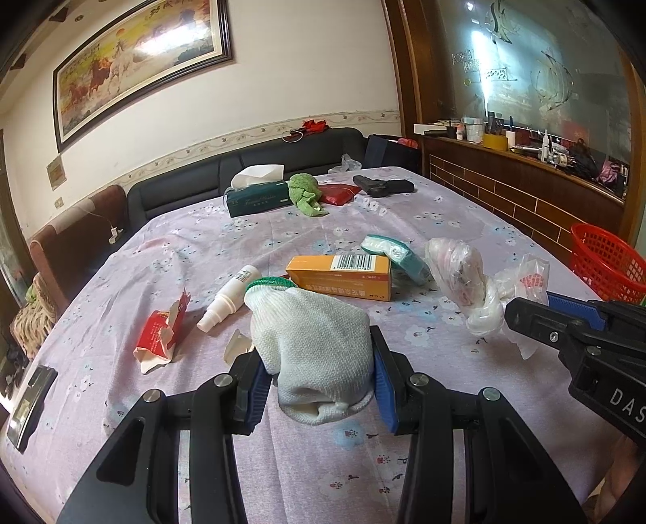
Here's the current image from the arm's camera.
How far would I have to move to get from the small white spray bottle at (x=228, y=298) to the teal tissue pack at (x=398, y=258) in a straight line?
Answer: 178 millimetres
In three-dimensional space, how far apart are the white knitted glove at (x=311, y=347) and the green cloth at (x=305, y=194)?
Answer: 455 millimetres
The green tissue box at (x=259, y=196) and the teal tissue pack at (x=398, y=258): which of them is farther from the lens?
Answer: the green tissue box
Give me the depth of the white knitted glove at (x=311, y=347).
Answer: 85 millimetres
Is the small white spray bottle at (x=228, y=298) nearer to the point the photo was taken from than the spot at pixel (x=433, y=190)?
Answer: yes
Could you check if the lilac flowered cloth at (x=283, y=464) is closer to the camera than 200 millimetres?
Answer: yes
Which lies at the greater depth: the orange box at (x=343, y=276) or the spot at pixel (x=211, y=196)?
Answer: the spot at pixel (x=211, y=196)
